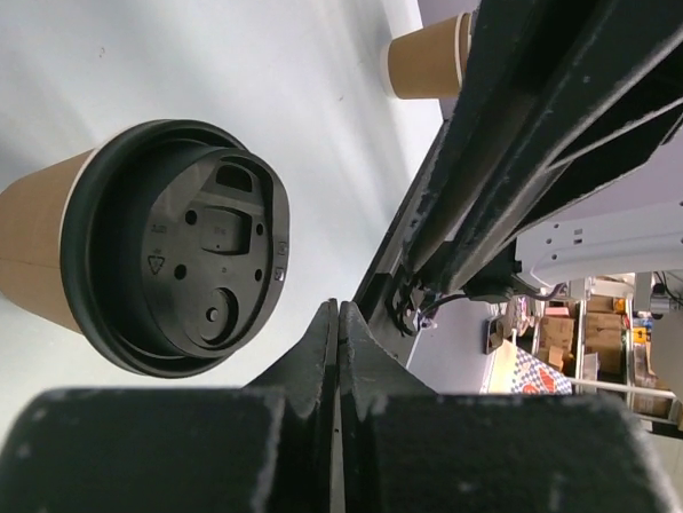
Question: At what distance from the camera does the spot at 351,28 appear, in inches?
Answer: 17.1 in

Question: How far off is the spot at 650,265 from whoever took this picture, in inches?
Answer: 15.6 in

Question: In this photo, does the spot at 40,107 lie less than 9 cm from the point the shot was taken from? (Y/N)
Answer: N

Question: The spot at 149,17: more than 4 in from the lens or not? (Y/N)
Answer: Y

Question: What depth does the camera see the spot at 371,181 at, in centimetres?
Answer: 48.1 cm

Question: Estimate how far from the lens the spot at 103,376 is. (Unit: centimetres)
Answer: 22.5 cm

